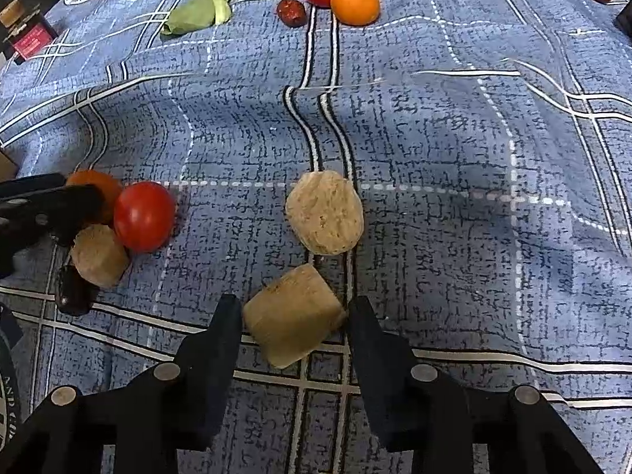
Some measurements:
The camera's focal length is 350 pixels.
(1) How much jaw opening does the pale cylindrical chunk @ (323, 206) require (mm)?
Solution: 27 mm
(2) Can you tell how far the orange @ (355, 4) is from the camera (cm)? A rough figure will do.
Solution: 19 cm
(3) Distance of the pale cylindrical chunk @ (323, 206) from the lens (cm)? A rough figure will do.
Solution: 13 cm
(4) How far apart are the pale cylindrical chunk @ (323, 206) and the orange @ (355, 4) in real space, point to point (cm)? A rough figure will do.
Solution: 15 cm
